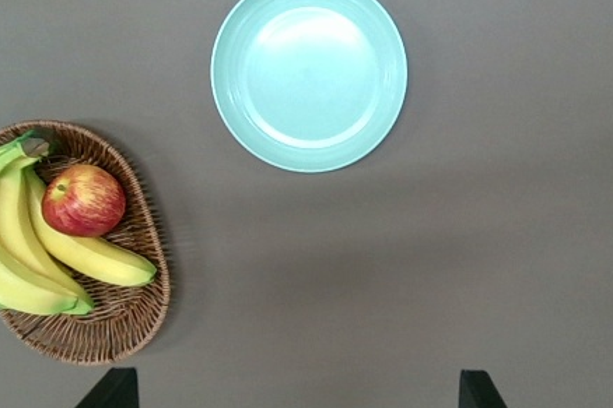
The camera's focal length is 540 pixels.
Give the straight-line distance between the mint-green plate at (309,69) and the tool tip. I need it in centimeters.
43.5
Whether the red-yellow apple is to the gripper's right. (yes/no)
No.
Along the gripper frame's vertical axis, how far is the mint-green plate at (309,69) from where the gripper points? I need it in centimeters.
up by 13.8
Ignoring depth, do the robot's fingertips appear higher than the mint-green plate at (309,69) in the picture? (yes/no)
No.
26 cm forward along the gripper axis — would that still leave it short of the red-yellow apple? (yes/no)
Yes.
